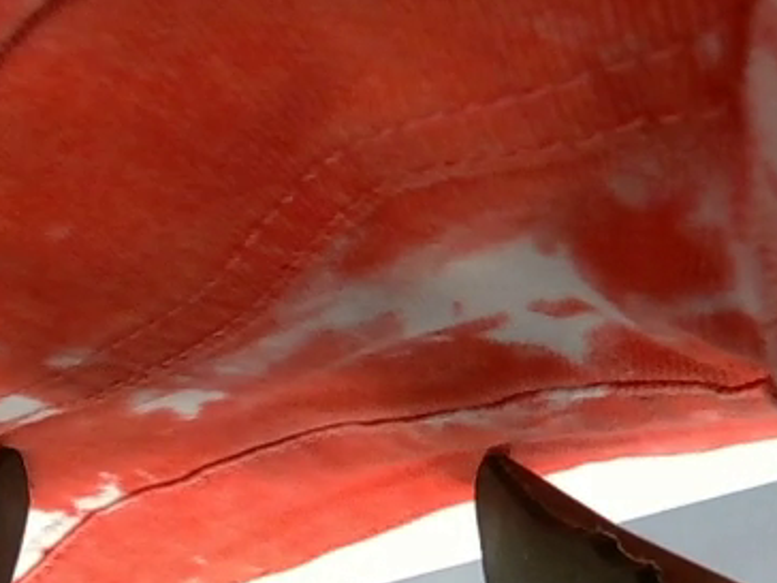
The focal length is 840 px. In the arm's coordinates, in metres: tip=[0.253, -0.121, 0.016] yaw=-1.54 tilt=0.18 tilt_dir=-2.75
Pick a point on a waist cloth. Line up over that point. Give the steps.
Waist cloth: at (306, 171)
Spot straight below the gripper: (249, 468)
Offset right in the image ≈ 0.008 m
Offset up in the image ≈ 0.073 m
Image right, in the arm's axes = (cos(yaw), sin(yaw)) = (cos(-1.54), sin(-1.54)) = (0.031, -1.000)
Image up, in the arm's axes = (-sin(yaw), cos(yaw)) = (1.000, 0.031)
Move = offset right × image right + offset up × image up = 0.008 × (0.031, -1.000) + 0.073 × (1.000, 0.031) = (0.073, -0.006) m
Goal = tip + move = (0.253, -0.121) + (0.073, -0.006) = (0.326, -0.127) m
Distance to move = √(0.073² + (-0.006)²) = 0.073 m
Lined up before moving (within 0.02 m)? 0.073 ≥ 0.02, so no
